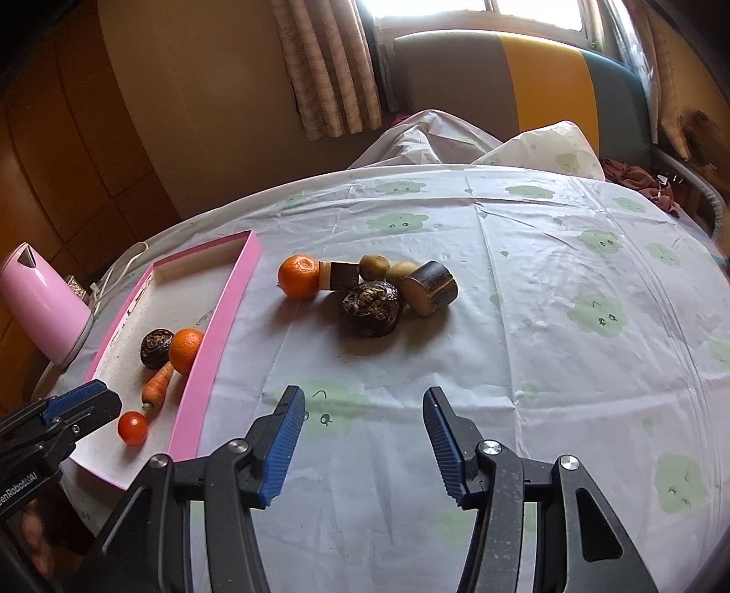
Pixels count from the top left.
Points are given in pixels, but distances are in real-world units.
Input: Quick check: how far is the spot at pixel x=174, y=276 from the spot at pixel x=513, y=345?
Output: They're about 0.41 m apart.
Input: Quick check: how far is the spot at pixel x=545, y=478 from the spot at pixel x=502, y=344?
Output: They're about 0.12 m apart.
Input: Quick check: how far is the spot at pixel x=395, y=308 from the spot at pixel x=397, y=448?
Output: They're about 0.09 m apart.
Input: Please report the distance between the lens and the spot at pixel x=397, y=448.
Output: Close to 0.14 m.
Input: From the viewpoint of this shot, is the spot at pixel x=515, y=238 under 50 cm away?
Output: yes
